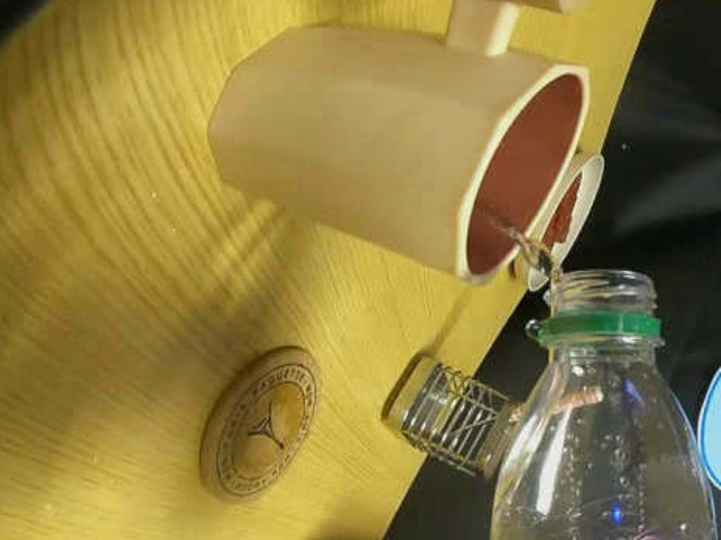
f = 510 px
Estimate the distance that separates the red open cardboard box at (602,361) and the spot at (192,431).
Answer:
Not in this picture
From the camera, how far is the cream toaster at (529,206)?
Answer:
No cream toaster in this image
